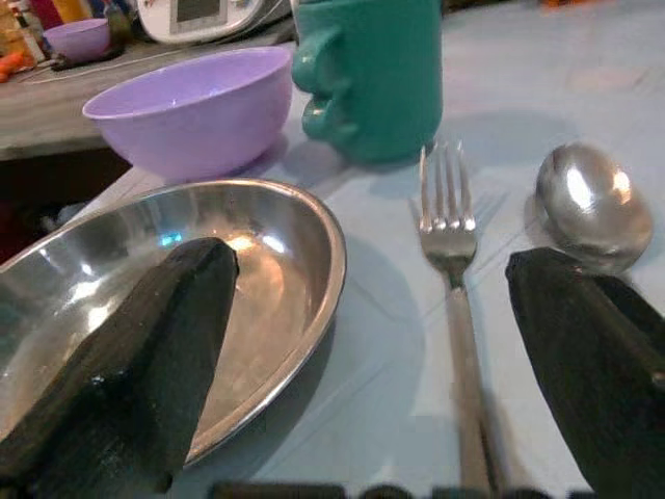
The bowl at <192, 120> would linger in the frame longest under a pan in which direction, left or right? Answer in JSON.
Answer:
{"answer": "left"}
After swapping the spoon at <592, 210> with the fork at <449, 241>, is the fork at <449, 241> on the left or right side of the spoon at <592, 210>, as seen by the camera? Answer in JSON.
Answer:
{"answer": "right"}
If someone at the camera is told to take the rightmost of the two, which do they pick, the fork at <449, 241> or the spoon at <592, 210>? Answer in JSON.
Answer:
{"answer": "the spoon"}
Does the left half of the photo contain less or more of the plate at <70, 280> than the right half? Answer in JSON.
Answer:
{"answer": "more"}
